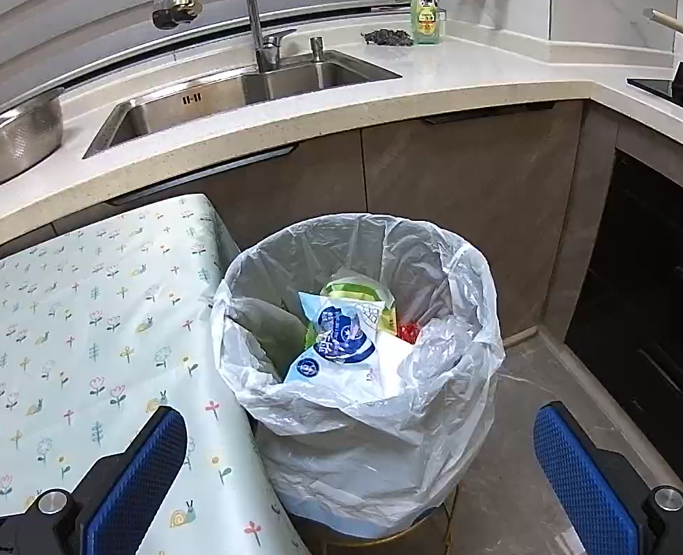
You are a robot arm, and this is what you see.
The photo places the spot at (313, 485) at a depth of 330 mm.
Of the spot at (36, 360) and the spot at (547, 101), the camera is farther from the spot at (547, 101).
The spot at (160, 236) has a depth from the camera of 497 mm.
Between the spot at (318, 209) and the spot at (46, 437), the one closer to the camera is the spot at (46, 437).
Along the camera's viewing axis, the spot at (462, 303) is 405 mm out.
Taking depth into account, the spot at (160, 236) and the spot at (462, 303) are 360 mm apart.
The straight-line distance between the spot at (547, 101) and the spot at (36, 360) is 904 mm.
